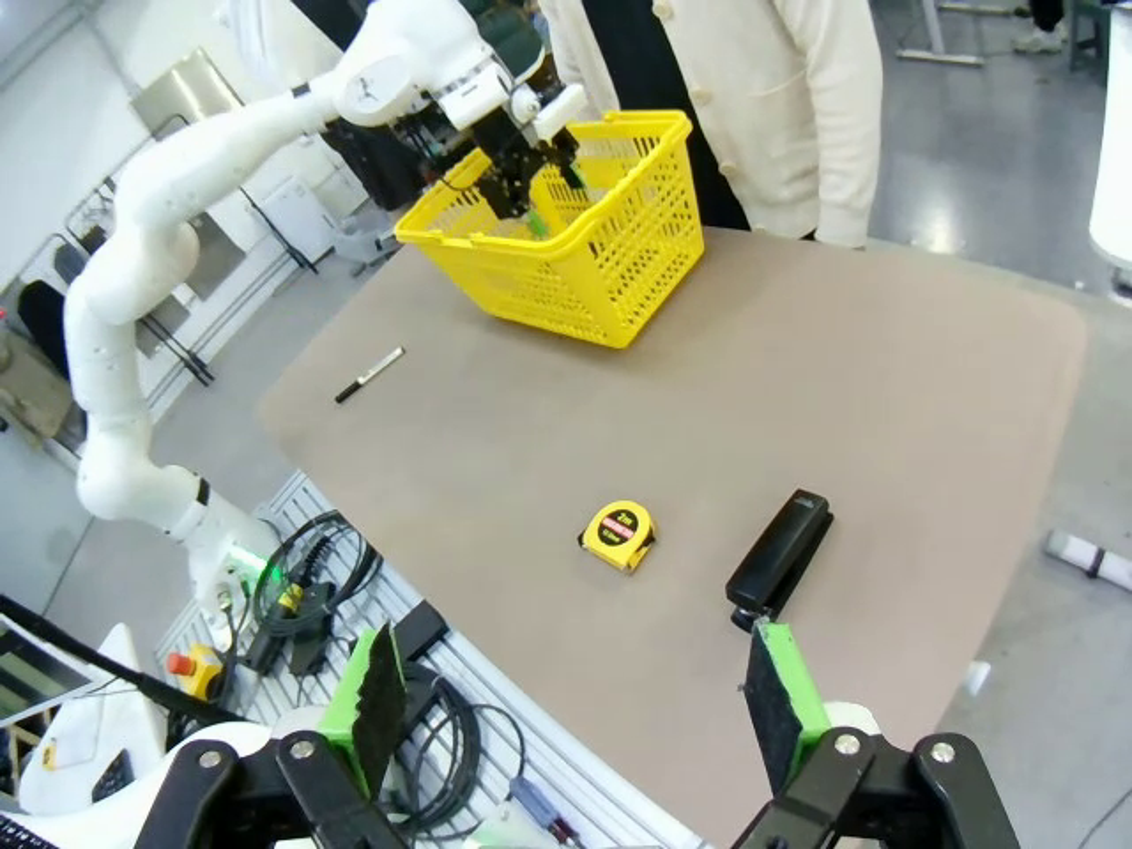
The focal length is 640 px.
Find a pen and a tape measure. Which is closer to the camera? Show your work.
Pen: at (395, 354), depth ≈ 98.7 cm
Tape measure: at (619, 535), depth ≈ 56.6 cm
Comparison: 56.6 < 98.7
Answer: tape measure
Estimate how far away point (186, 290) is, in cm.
382.3
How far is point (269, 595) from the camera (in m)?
0.97
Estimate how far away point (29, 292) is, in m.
2.84
